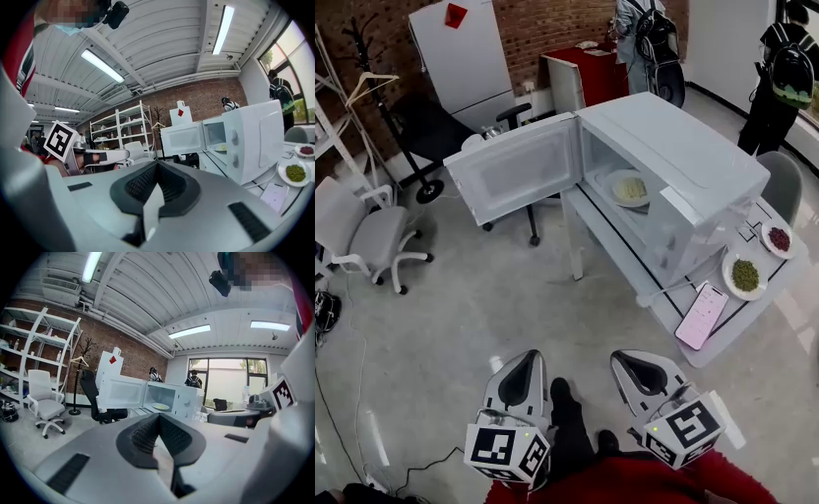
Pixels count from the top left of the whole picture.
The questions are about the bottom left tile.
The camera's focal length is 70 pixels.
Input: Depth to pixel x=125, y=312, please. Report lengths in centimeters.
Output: approx. 149.6 centimeters
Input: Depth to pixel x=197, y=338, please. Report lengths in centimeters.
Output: approx. 215.8 centimeters
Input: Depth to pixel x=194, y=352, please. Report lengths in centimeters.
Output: approx. 278.0 centimeters
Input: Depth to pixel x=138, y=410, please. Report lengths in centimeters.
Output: approx. 54.6 centimeters
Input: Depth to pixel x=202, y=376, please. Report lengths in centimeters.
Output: approx. 284.2 centimeters
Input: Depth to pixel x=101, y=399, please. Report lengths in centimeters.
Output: approx. 37.1 centimeters
